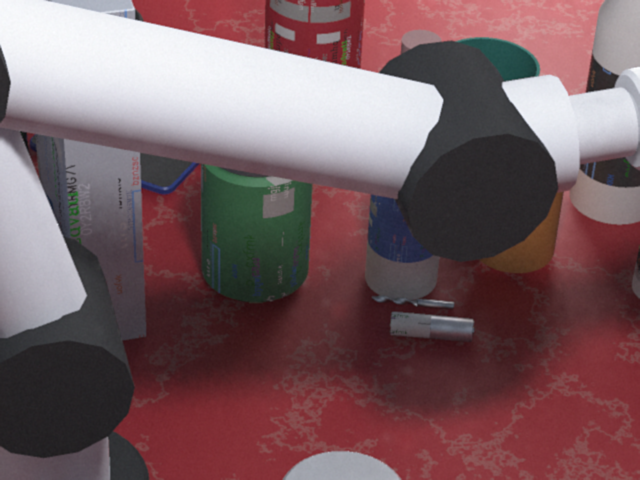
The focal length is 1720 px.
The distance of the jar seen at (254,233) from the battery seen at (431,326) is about 158 millimeters.
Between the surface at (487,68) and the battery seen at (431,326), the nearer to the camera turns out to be the surface at (487,68).
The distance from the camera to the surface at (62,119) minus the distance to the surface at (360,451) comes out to -308 millimeters.
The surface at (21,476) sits 1133 millimeters from the camera.
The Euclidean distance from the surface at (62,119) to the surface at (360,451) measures 419 millimeters.
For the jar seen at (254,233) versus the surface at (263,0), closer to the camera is the jar seen at (254,233).
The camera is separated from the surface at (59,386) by 1059 millimeters.
